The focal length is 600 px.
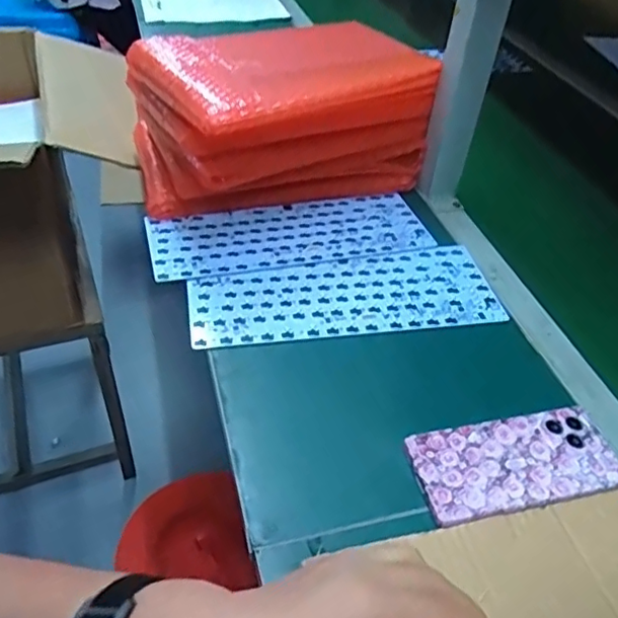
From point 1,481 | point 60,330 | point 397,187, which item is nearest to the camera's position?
point 397,187

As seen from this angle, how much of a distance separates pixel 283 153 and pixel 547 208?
0.408 m

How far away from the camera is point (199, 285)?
0.600m

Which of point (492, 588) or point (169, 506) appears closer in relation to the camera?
point (492, 588)

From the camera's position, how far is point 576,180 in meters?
0.810

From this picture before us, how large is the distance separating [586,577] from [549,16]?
6.306ft

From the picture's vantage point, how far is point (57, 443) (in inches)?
53.84

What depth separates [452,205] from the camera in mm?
743

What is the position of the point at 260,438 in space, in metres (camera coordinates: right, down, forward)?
(-0.039, 0.103, 0.479)

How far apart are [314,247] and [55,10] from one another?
1.937m

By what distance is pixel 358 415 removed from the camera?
0.530 meters

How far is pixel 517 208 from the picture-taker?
83.3cm

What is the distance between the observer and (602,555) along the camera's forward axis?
1.406ft

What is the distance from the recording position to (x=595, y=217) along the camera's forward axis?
0.824m

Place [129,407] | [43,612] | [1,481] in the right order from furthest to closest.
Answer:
[129,407] > [1,481] > [43,612]

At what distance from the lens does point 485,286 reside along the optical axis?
0.630 metres

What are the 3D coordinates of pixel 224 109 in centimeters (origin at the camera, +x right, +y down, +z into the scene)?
(-7.9, -18.7, 56.2)

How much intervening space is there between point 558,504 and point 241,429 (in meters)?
0.246

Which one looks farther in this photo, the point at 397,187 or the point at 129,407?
the point at 129,407

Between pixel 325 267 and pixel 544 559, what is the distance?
33.9 centimetres

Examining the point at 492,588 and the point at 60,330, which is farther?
the point at 60,330

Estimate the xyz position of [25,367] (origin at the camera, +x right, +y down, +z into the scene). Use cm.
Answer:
(-67.7, 13.9, 143.1)

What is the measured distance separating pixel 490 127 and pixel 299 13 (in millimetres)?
798
